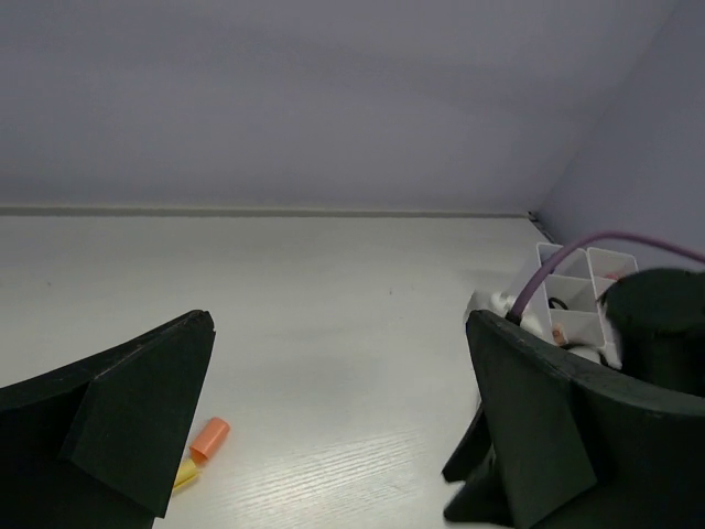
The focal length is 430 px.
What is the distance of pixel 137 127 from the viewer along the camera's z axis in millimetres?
605

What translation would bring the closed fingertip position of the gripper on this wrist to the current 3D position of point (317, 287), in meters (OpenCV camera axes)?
(-0.051, 0.008, 0.503)

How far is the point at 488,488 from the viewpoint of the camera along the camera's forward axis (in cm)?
29.7

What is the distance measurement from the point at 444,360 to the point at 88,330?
18.02 inches

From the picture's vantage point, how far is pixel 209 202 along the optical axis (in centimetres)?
73.1

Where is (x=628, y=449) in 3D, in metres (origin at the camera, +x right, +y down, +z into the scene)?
(0.041, 0.027, 0.064)

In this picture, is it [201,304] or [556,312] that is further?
[556,312]

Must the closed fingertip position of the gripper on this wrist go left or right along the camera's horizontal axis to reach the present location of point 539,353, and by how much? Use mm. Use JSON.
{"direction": "right", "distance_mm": 49}

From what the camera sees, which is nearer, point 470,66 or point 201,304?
point 201,304

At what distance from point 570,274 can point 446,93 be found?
36.8 centimetres

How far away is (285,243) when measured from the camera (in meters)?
0.70

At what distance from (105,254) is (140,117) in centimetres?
19.6

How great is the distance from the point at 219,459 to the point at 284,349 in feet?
0.51

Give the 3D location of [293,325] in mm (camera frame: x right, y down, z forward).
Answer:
(-84, 74, 587)

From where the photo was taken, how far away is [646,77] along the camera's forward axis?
81.7 cm

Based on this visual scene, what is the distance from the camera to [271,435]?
470mm

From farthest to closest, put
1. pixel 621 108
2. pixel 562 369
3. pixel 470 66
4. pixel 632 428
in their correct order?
pixel 621 108 → pixel 470 66 → pixel 562 369 → pixel 632 428

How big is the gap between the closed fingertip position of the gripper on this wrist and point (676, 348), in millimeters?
200

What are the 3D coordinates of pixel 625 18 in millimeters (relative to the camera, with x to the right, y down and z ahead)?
(471, -442, 746)

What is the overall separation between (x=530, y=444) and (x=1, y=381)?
0.52 m

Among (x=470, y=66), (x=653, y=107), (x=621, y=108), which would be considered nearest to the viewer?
(x=470, y=66)

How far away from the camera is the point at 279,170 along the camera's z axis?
0.73 meters

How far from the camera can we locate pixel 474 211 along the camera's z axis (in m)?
0.98

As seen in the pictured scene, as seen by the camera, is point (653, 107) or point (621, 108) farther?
point (621, 108)

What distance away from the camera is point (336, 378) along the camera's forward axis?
0.55 m

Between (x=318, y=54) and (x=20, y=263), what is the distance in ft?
1.59

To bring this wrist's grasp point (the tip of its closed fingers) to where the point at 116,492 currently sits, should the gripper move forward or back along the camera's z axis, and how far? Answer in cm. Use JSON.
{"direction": "back", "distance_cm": 5.8}
